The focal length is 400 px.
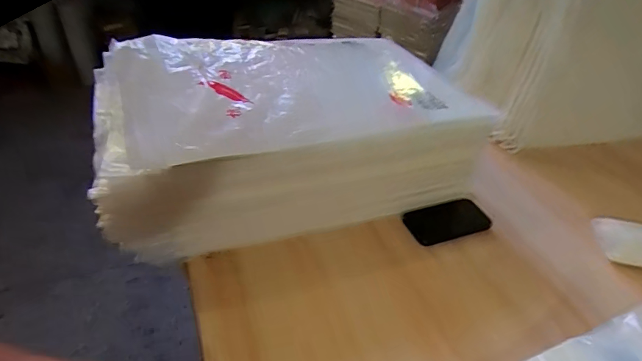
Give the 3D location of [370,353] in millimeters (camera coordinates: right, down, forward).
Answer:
(63, 222, 512)

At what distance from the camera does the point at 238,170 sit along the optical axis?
1.755 ft

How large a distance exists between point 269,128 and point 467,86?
59.1 centimetres

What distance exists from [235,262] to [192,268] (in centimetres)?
6.3

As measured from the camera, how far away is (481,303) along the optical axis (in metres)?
0.597

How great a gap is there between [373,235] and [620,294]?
1.244 ft

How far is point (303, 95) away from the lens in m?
0.595

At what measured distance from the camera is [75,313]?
1394 millimetres

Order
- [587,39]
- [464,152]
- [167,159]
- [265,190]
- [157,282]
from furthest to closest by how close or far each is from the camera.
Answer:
[157,282], [587,39], [464,152], [265,190], [167,159]

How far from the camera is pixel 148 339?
1309 mm

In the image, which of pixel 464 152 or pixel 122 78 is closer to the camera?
pixel 122 78

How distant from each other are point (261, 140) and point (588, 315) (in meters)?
0.532

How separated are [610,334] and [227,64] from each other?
61.7cm

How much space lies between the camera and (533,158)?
0.875m

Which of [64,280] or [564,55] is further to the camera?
[64,280]

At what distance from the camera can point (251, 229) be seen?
61.6 centimetres

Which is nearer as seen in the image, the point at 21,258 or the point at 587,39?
the point at 587,39

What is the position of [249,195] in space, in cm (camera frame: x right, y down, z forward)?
(-10.3, 2.2, 57.1)

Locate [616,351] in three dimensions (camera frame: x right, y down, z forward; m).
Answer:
(0.351, 0.204, 0.489)

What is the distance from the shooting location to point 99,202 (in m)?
0.492

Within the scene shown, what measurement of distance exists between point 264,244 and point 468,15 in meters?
0.715

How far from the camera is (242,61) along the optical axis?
0.616m

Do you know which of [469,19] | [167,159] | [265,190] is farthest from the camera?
[469,19]
